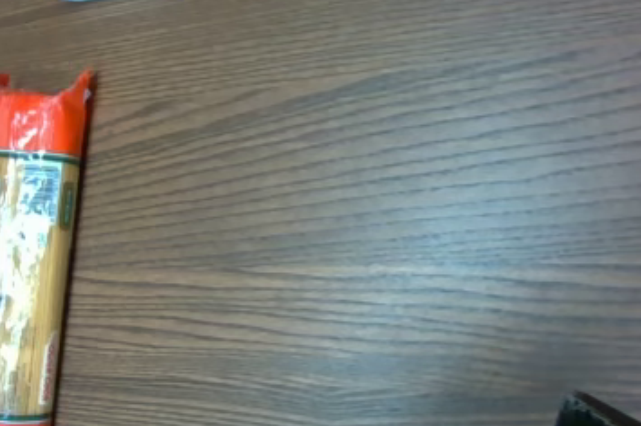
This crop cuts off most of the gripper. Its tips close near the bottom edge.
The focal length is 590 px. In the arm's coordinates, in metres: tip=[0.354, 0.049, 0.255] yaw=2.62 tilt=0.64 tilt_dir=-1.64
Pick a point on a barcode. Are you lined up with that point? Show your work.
Barcode: at (40, 174)
Where the gripper would land if it went straight down: (408, 327)
Error right in the image: about -0.243 m
Error up in the image: about 0.101 m
Image right, in the arm's axes = (cos(yaw), sin(yaw)) = (cos(2.62), sin(2.62)) = (-0.867, 0.498)
Image up, in the arm's axes = (-sin(yaw), cos(yaw)) = (-0.498, -0.867)
Move = error right * image right + error up * image up = -0.243 * (-0.867, 0.498) + 0.101 * (-0.498, -0.867) = (0.160, -0.209) m
New position = tip + move = (0.354, 0.049) + (0.160, -0.209) = (0.514, -0.160) m
Length of the move = sqrt(0.160^2 + (-0.209)^2) = 0.263 m
Lined up (within 0.02 m)? 0.263 >= 0.02, so no
